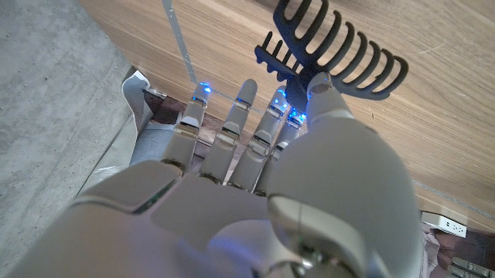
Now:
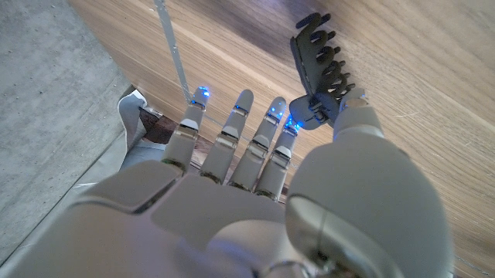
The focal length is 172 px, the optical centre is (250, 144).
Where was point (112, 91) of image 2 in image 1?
[114, 74]
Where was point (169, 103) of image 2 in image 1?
[172, 81]
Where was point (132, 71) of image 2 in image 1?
[131, 49]
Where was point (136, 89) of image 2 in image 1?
[137, 70]
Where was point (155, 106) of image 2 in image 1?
[158, 86]
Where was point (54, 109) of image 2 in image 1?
[62, 95]
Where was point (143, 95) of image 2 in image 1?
[145, 75]
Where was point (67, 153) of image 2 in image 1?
[82, 139]
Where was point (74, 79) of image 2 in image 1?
[75, 62]
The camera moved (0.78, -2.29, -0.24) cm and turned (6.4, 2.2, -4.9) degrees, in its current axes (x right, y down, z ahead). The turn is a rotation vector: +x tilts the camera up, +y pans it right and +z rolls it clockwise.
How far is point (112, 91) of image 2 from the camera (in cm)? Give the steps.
Match in image 1: (114, 74)
Lens distortion: small
Corrected for the turn = (114, 74) rotated by (-6.4, -2.2, 4.9) degrees = (115, 82)
Disparity in y = 82 − 91 = -9 px, too small to triangulate
Depth ≈ 51.5 cm
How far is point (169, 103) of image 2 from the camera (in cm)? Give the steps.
Match in image 1: (172, 81)
Lens distortion: small
Corrected for the turn = (172, 81) rotated by (-6.4, -2.2, 4.9) degrees = (172, 95)
Disparity in y = 95 − 103 = -8 px, too small to triangulate
Depth ≈ 54.0 cm
